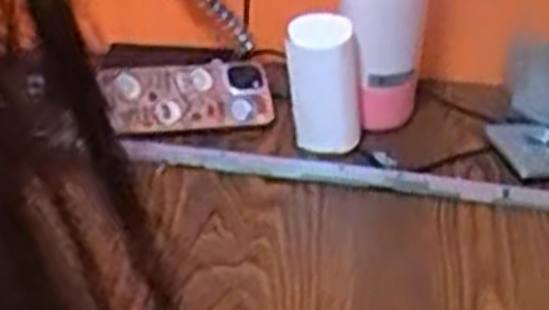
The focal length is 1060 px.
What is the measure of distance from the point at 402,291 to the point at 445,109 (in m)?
0.213

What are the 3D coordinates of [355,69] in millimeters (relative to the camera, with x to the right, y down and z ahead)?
(68, -71, 872)

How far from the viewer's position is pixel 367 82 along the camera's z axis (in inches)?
33.85

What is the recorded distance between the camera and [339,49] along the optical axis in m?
0.865

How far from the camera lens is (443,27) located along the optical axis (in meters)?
1.078

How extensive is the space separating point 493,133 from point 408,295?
0.604 ft

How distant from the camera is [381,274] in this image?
0.798 m

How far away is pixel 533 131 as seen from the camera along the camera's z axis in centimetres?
88.1

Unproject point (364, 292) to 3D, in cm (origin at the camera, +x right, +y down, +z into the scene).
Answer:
(6.7, 10.2, 78.2)

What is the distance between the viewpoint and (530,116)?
88.7 centimetres

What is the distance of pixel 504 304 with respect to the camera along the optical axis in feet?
2.488

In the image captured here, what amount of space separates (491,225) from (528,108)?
0.139 metres

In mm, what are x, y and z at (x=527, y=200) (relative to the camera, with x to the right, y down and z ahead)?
(194, 35, 802)

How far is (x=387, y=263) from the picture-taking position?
2.649ft

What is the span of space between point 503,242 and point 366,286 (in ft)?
0.380

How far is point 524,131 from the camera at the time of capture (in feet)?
2.901
